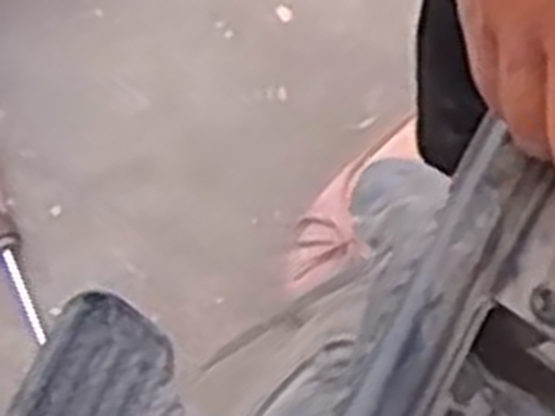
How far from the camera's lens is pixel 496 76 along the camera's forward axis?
1.276ft

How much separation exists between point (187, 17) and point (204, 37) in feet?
0.071

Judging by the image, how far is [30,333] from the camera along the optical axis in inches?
37.53

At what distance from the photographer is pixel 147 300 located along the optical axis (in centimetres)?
96.2

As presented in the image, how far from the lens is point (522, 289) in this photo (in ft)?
1.379

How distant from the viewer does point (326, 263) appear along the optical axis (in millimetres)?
937

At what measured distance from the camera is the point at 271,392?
2.676ft

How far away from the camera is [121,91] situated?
104.0 cm

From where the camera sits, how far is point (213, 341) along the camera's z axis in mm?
934

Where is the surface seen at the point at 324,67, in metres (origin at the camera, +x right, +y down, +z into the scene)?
(0.037, -0.110, 1.060)

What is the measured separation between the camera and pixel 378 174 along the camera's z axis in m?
0.724

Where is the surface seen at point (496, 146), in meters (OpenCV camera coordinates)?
(0.070, -0.019, 0.428)

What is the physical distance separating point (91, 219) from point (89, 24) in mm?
170

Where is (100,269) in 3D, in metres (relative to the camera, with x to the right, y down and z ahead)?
(-0.129, 0.045, 0.974)
